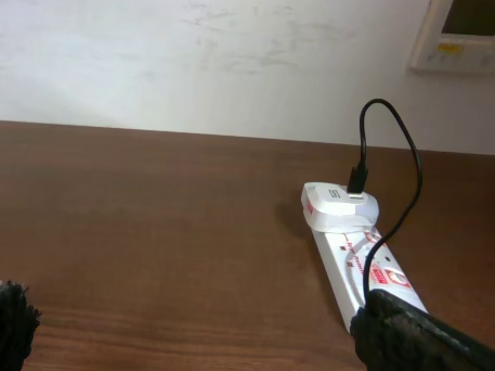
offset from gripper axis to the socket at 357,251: Right by 15 cm; down by 13 cm.
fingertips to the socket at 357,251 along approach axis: 20 cm.
